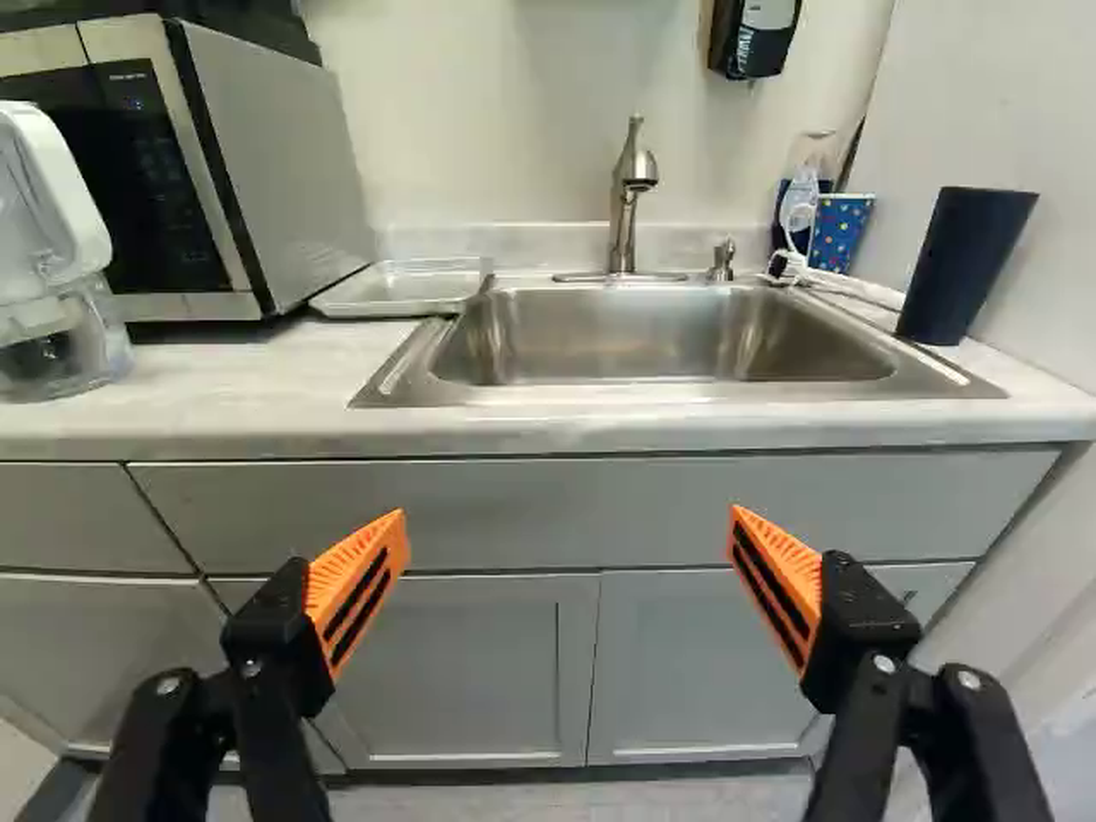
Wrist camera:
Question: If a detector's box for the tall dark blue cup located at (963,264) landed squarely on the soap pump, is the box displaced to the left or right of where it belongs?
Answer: Left.

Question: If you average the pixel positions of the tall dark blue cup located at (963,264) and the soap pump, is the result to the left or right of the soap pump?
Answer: Right.

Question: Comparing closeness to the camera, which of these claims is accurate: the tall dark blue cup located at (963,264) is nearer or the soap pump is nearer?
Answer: The tall dark blue cup is nearer.

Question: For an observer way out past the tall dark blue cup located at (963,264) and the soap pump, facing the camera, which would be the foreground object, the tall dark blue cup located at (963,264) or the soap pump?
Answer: The soap pump.

